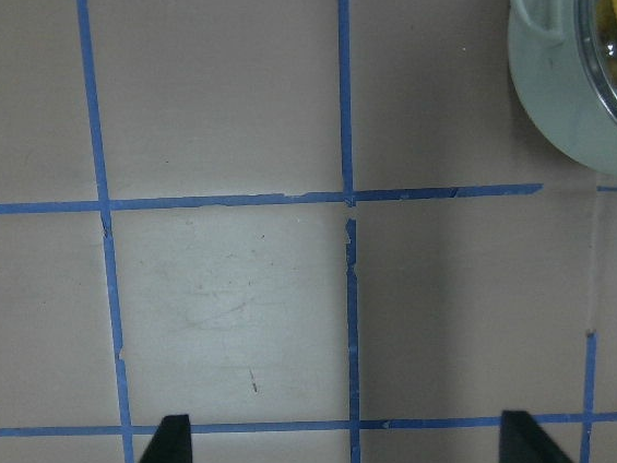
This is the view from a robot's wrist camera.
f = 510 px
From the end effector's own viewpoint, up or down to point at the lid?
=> Up.
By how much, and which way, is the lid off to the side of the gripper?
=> Right by 22.8 centimetres.
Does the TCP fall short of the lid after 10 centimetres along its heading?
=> Yep.
